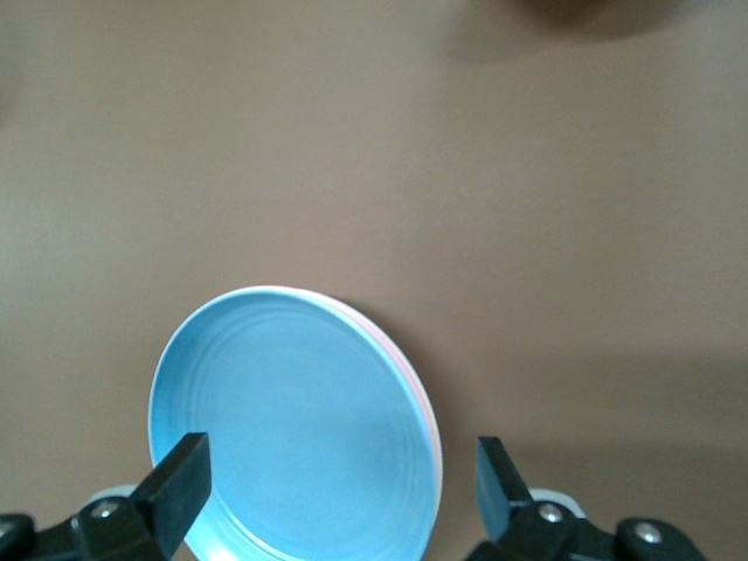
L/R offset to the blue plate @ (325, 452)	21 mm left
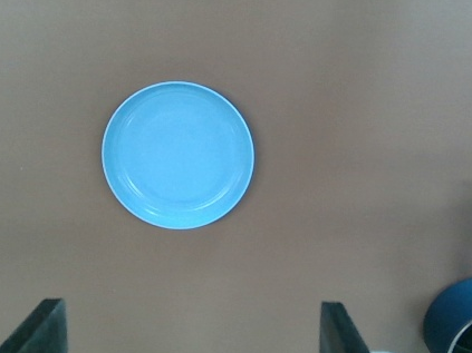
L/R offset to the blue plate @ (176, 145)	51 mm left
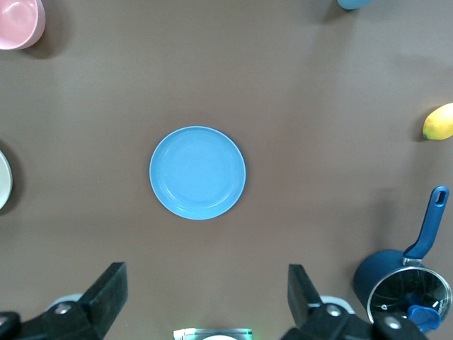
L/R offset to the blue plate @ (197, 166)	51 mm left
